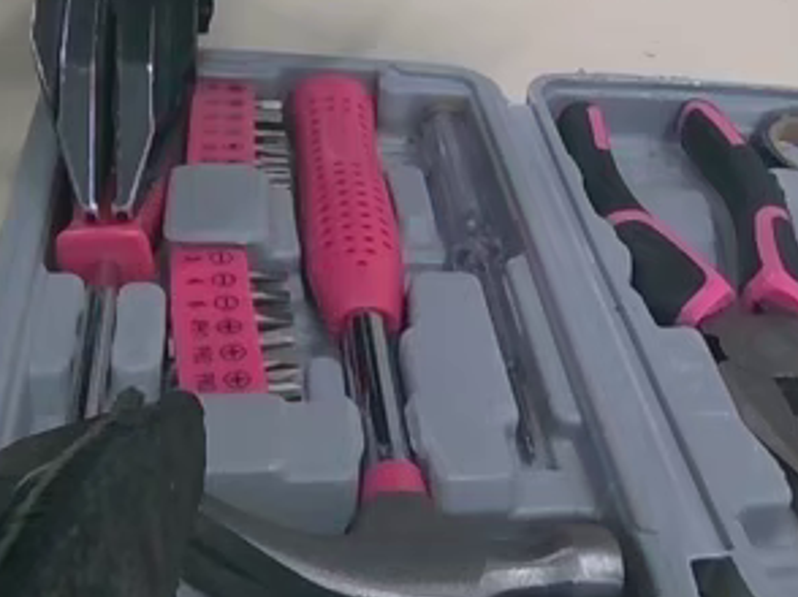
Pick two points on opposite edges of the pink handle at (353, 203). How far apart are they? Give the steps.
Actual size ~ 2.0 cm
Endpoints: (299, 209), (388, 200)
Size in pixels = sqrt((388 - 299)**2 + (209 - 200)**2) = 89 px
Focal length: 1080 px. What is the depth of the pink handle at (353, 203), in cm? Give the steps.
Depth = focal length * actual size / size in pixels = 1080 * 2.0 / 89 = 24.3 cm
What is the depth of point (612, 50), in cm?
39.0
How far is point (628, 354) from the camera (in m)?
0.225
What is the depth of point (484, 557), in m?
0.178
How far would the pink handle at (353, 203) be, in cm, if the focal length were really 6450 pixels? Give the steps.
Depth = focal length * actual size / size in pixels = 6450 * 2.0 / 89 = 144.9 cm
